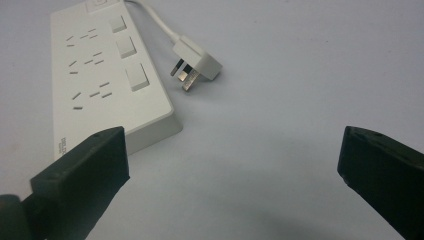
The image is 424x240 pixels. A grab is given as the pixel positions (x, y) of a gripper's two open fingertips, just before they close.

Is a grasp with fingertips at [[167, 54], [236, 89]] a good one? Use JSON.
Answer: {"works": true}

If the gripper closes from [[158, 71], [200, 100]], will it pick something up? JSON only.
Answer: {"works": false, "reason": "slips"}

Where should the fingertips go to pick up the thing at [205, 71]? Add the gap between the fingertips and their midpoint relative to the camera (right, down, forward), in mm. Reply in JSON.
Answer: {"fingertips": [[173, 54], [227, 90]], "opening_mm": 73, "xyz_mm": [-12, -43, 194]}

